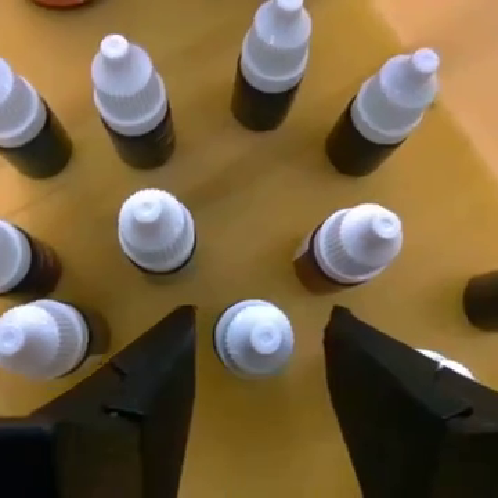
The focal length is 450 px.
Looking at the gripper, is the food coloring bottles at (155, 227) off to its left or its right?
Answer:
left
